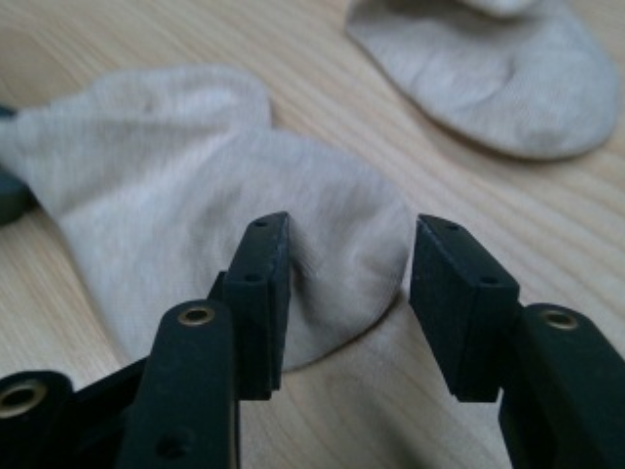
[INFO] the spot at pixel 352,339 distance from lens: 10.2 centimeters
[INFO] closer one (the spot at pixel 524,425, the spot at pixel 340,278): The spot at pixel 524,425
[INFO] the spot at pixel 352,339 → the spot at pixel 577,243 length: 6.9 centimeters
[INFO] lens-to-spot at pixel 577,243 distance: 11.6 centimeters
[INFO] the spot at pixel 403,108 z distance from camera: 14.9 centimeters
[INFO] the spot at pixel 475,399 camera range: 7.6 centimeters
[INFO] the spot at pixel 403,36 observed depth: 16.1 centimeters
